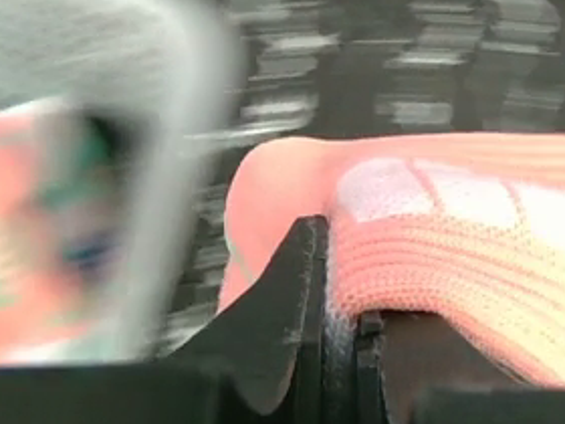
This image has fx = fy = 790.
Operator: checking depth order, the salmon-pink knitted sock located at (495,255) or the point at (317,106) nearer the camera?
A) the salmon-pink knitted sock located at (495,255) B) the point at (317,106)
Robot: A
